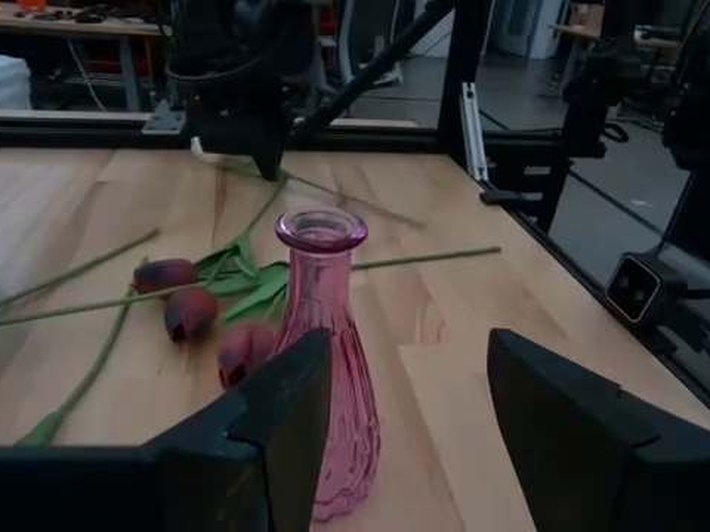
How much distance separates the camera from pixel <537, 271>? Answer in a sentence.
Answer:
It's about 45.5 centimeters away.
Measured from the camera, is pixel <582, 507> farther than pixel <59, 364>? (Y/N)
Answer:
N
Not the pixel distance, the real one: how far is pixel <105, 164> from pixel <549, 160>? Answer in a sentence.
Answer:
It comes to 65.0 centimeters.
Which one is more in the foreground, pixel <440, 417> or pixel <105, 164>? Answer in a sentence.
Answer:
Pixel <440, 417> is closest.
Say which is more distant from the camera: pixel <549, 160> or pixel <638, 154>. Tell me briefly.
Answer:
pixel <638, 154>
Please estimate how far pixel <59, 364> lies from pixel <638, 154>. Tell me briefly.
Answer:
428.1 centimeters
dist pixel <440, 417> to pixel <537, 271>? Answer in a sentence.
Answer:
The distance is about 22.1 centimeters.
